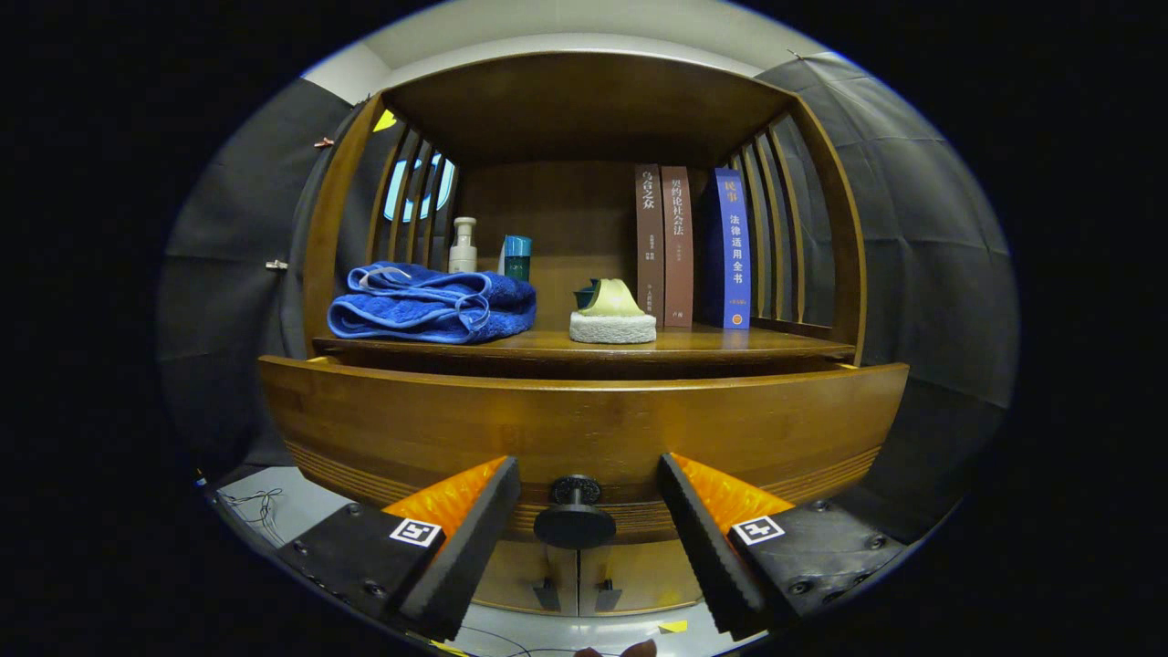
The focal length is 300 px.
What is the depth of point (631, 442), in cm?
14.2
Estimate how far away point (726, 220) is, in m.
0.344
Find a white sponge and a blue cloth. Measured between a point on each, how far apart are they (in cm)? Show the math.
White sponge: pixel (610, 329), depth ≈ 22.5 cm
Blue cloth: pixel (411, 302), depth ≈ 21.0 cm
Offset across the image ≈ 16.1 cm
Depth offset = 22.5 - 21.0 = 1.5 cm
Straight-line distance = √(offset across the image² + depth offset²) = √(16.1² + 1.5²) = 16.2 cm
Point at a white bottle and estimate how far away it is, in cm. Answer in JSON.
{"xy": [464, 254], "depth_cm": 39.6}
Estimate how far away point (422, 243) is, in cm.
41.3
